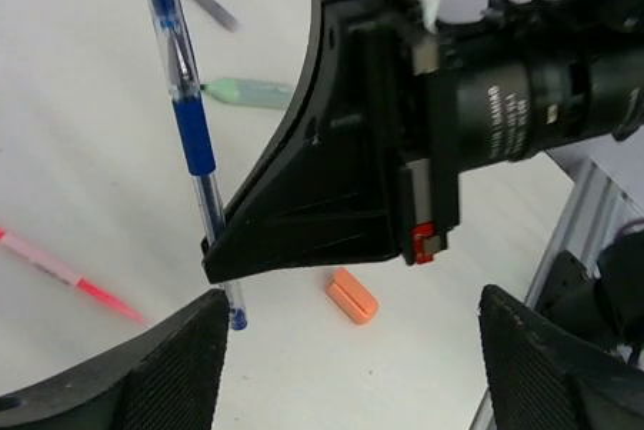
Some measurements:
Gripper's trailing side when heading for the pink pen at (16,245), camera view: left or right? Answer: Right.
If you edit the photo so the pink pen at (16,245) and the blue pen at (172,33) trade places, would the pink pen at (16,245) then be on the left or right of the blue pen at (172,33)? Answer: Right.
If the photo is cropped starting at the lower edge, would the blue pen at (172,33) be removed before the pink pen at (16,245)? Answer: No.
